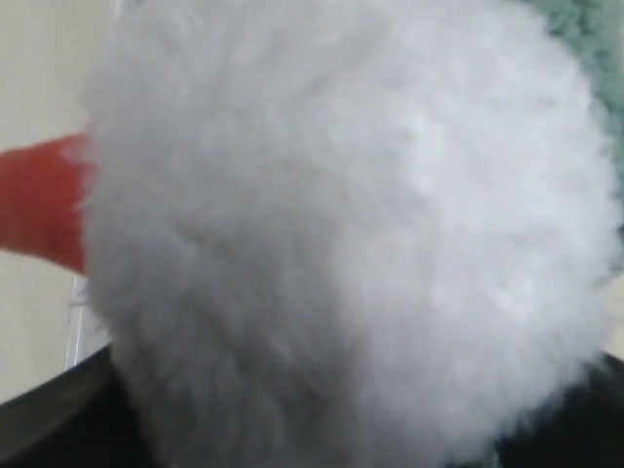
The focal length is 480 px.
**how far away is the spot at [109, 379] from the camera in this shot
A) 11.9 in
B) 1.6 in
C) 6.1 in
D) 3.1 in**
D

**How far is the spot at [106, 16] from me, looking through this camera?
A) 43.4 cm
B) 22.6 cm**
B

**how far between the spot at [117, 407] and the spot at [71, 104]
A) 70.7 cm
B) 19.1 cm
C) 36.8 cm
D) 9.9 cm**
B

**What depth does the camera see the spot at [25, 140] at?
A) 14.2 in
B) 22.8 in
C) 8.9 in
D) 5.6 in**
C

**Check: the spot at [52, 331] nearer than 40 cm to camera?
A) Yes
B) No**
A

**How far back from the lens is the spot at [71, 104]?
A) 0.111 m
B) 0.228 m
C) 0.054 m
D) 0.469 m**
B

